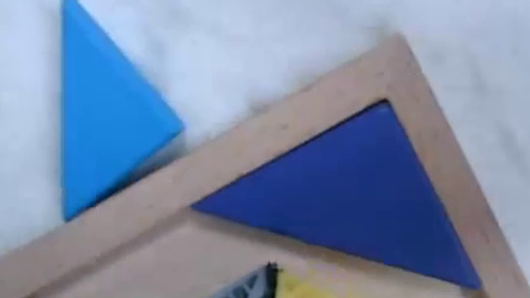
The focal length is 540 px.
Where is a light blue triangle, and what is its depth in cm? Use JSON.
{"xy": [103, 110], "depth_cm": 11.2}
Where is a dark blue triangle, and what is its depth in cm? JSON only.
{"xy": [344, 195], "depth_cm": 11.7}
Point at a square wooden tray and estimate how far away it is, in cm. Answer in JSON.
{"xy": [451, 151], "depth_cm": 11.6}
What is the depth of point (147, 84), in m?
0.114
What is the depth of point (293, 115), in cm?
11.5
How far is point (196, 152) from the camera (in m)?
0.116
